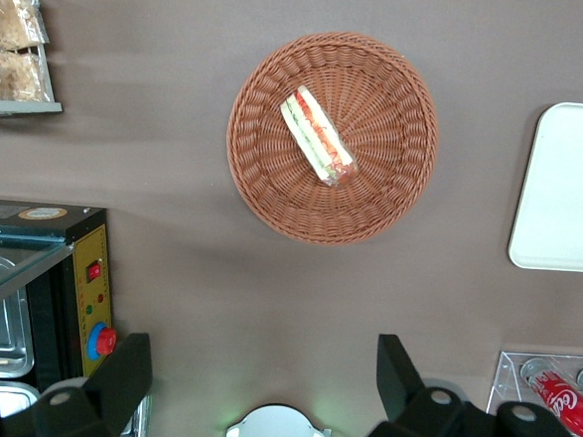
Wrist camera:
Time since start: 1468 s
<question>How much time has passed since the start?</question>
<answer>1468 s</answer>
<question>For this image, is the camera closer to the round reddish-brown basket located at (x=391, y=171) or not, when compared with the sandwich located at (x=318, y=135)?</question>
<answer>No</answer>
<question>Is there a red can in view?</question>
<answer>Yes, at the bottom right</answer>
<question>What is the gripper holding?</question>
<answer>Nothing</answer>
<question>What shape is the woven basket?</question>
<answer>The woven basket is round.</answer>
